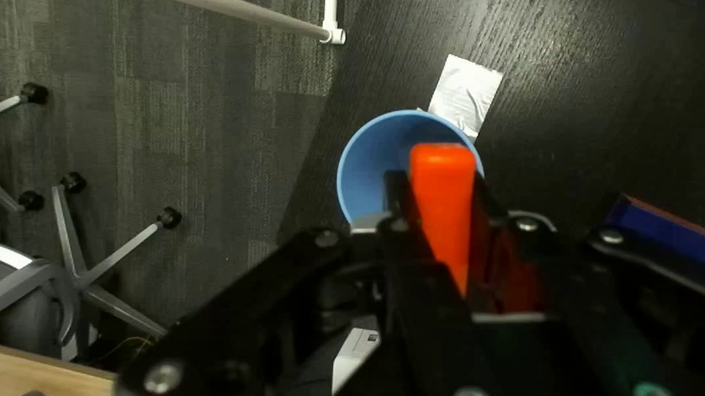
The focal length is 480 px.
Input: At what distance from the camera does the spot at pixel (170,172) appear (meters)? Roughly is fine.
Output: Roughly 1.68 meters.
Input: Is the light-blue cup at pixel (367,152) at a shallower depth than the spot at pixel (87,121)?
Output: Yes
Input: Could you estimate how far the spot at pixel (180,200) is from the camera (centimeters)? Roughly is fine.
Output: Around 169 centimeters.
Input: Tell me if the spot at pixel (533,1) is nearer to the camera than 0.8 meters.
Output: Yes
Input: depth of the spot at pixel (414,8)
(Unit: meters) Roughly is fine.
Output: It's about 0.40 meters away.
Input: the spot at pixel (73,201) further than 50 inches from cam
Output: Yes
